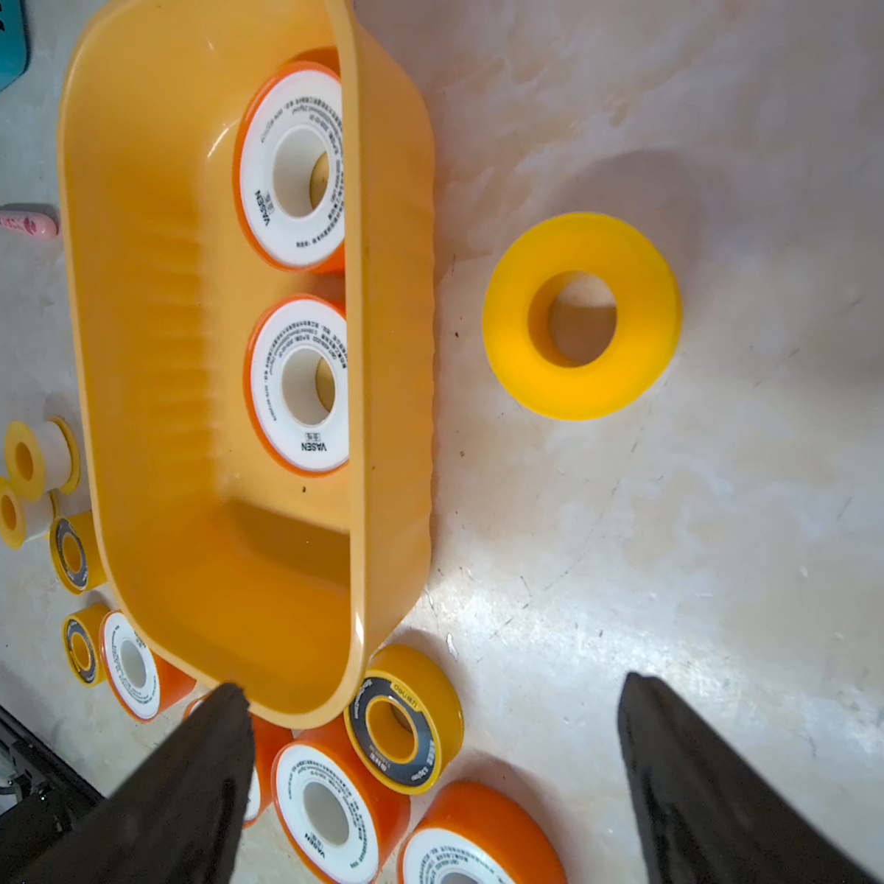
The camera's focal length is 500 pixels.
approach-axis distance from the fingertips to the plain yellow spool at 594,244 = 9.0cm
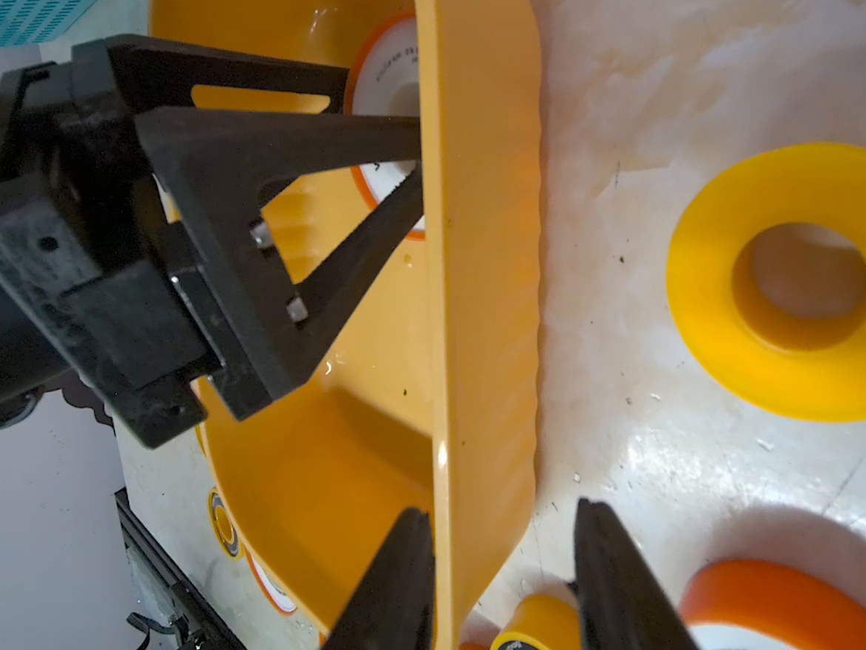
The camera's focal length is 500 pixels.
approach-axis distance from the fingertips to the orange spool at 788,640 = 1.1cm
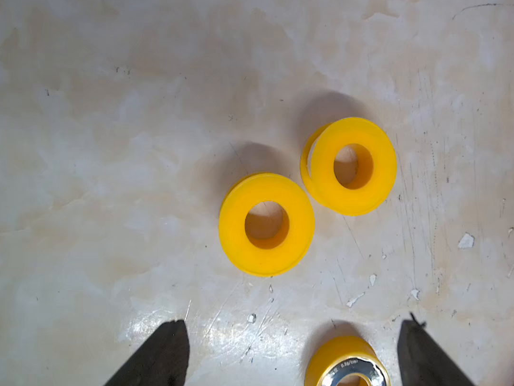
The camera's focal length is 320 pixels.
approach-axis distance from the fingertips to the plain yellow spool at 264,258 = 8.2cm
